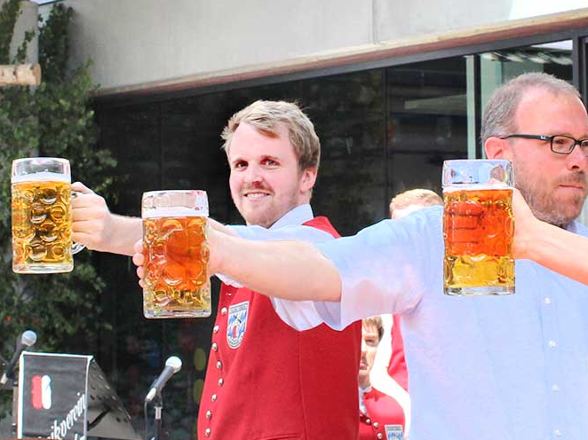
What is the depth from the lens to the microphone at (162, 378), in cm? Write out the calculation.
Edge pixels: (179, 357), (144, 399)
Real span across the view ~ 24.9 cm
Span in pixels = sqrt((179 - 144)**2 + (399 - 357)**2) = 55 px
Focal length ~ 1350 px
Distance = focal length * real span / span in pixels = 1350 * 24.9 / 55 = 611.2 cm
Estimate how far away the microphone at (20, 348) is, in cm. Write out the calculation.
Edge pixels: (33, 330), (3, 386)
Real span across the view ~ 32.3 cm
Span in pixels = sqrt((33 - 3)**2 + (386 - 330)**2) = 64 px
Distance = focal length * real span / span in pixels = 1350 * 32.3 / 64 = 681.3 cm
